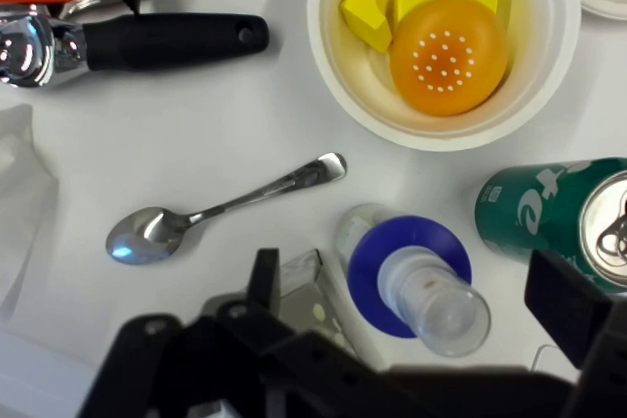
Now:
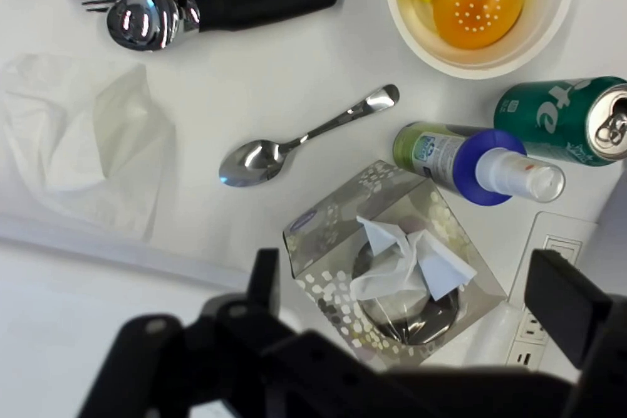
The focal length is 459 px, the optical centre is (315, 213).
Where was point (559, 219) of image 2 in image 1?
hidden
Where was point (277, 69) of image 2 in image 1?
[191, 122]
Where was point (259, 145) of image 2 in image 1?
[160, 213]
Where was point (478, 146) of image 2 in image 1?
[385, 241]
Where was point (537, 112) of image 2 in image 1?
[518, 203]
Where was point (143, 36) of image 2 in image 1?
[23, 69]
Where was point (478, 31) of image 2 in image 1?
[445, 91]
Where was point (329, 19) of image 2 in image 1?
[263, 67]
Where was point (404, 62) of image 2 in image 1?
[356, 128]
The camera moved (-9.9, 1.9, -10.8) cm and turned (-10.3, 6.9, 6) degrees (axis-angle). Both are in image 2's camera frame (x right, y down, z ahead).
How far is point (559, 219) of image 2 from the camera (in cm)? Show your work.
In image 1: hidden, so can't triangulate
Depth by eye ≈ 47.6 cm
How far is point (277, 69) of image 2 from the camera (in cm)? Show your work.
In image 1: (191, 122)
Lens distortion: small
Without the rotation = (191, 122) rotated by (10.3, -6.9, -6) degrees = (106, 44)
Shift in x = 106 - 277 = -171 px
Pixels from centre = 106 - 315 = -209 px
Depth = (focal length · move right - pixels from centre · move ahead) / shift = (459 · (-9.9) - (-209) · (-10.8)) / (-171) = (-4544.1 - 2257.2) / (-171) = -6801.3 / (-171) = 39.8 cm
